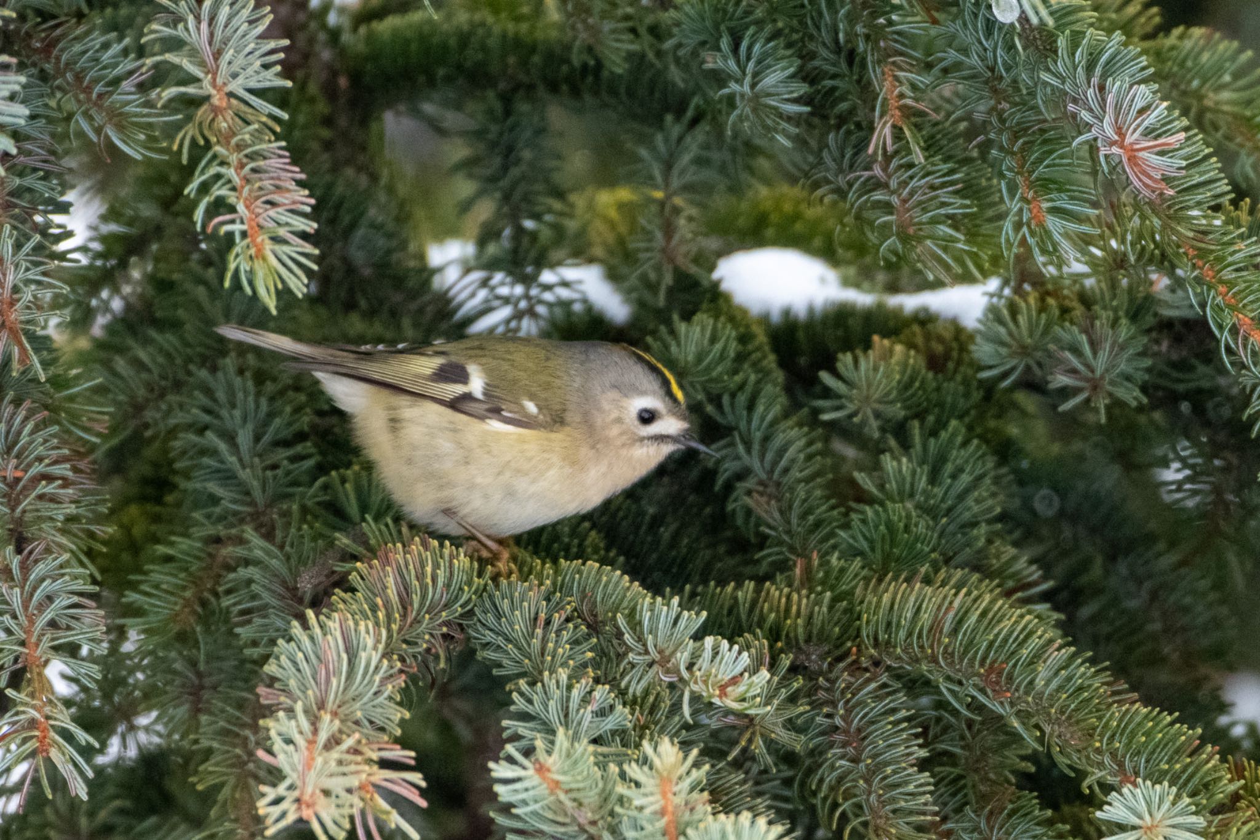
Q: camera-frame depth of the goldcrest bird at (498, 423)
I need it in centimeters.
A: 28.5 centimeters
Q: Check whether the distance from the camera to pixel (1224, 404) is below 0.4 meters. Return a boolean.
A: true
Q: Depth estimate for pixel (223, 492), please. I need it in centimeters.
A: 24.0 centimeters
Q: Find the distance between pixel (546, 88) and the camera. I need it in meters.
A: 0.290 meters
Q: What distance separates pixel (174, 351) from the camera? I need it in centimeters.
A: 26.0 centimeters
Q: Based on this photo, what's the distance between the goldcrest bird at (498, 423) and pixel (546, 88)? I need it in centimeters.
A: 6.8 centimeters
